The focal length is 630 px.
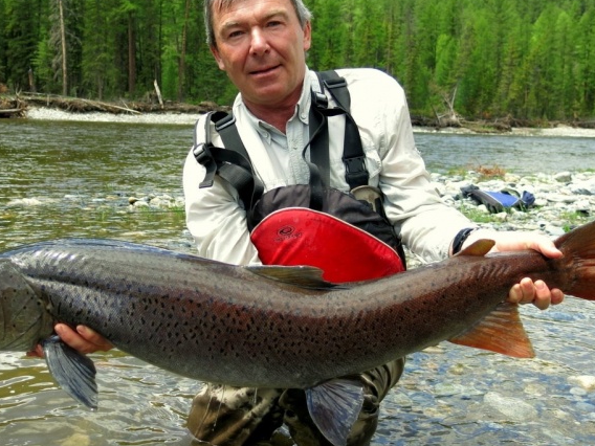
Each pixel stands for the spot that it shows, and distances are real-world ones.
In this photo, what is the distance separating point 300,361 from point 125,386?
5.69ft

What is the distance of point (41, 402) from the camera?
3512 mm

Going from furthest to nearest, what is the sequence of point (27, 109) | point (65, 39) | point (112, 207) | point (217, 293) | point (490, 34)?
1. point (490, 34)
2. point (65, 39)
3. point (27, 109)
4. point (112, 207)
5. point (217, 293)

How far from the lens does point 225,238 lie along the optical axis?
123 inches

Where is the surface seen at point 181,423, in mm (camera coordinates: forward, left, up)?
(3410, 624, -1080)

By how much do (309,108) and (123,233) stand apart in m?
4.99

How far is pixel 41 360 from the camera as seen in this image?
413 centimetres

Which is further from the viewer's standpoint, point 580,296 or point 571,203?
point 571,203

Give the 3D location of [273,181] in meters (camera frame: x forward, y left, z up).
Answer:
(3.20, 0.12, 0.21)

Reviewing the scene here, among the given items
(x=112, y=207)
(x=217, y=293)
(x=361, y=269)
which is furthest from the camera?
(x=112, y=207)

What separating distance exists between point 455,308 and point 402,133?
1.09m

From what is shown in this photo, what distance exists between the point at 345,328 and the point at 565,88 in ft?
265

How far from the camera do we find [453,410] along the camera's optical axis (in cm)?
354

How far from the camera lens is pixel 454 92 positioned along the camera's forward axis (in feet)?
221

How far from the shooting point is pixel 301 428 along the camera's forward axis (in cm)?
290

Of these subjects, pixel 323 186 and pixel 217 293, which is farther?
pixel 323 186

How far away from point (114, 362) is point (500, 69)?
76860mm

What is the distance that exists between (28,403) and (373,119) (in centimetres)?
244

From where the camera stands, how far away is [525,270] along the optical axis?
2646 millimetres

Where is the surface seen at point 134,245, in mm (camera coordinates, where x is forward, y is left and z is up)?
(2585, 672, -93)

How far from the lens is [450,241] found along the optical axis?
3.01m

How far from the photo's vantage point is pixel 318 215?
2.86 meters

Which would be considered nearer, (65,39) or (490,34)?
(65,39)
